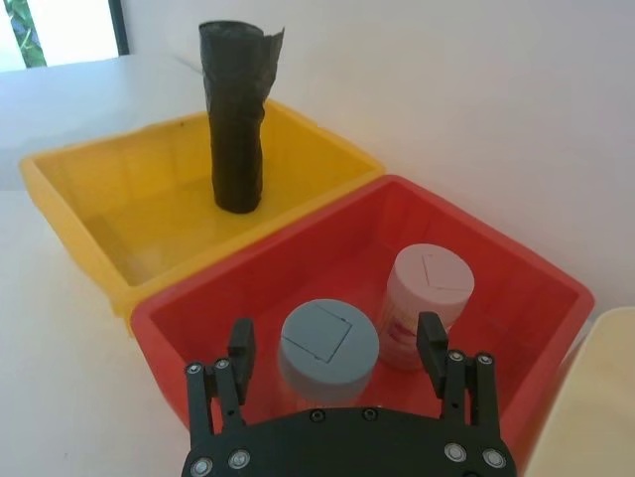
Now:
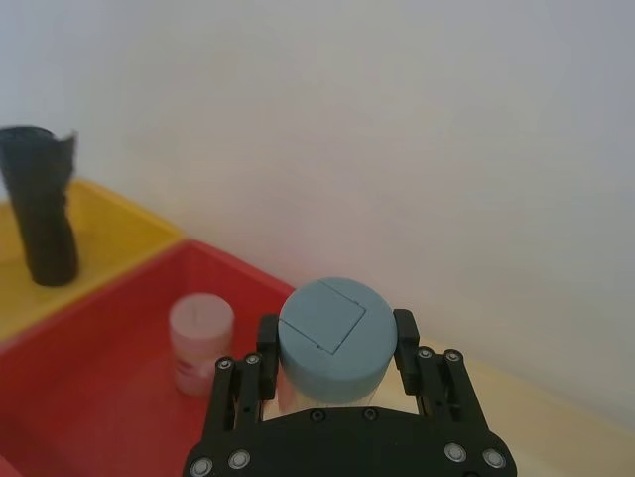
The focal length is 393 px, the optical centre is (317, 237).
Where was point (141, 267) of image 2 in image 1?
[342, 201]
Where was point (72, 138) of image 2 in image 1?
[281, 36]
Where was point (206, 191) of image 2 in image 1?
[405, 120]
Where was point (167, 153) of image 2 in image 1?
[361, 71]
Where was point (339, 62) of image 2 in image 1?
out of view
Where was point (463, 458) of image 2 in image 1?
on the gripper
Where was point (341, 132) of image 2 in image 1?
out of view
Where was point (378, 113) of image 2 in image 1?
out of view
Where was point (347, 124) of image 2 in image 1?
out of view
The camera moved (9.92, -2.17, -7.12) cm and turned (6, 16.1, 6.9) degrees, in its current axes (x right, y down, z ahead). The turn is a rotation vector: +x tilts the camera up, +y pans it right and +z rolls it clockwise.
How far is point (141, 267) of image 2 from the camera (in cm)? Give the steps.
In image 1: (342, 201)
Lens distortion: small
With the camera's turn undone = (342, 201) rotated by (-6, -16.1, -6.9) degrees = (228, 246)
Shift in x = 228 - 141 = 87 px
Pixels from centre = 228 - 317 = -89 px
Depth = (focal length × move right - pixels from centre × move ahead) / shift = (393 × 9.92 - (-89) × (-7.12)) / 87 = (3898.56 - 633.68) / 87 = 3264.88 / 87 = 37.5 cm
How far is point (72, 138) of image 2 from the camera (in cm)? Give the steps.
In image 1: (281, 36)
Lens distortion: small
With the camera's turn undone = (281, 36) rotated by (-6, -16.1, -6.9) degrees = (145, 85)
Shift in x = 145 - 72 = 73 px
Pixels from centre = 145 - 317 = -172 px
Depth = (focal length × move right - pixels from centre × move ahead) / shift = (393 × 9.92 - (-172) × (-7.12)) / 73 = (3898.56 - 1224.64) / 73 = 2673.92 / 73 = 36.6 cm
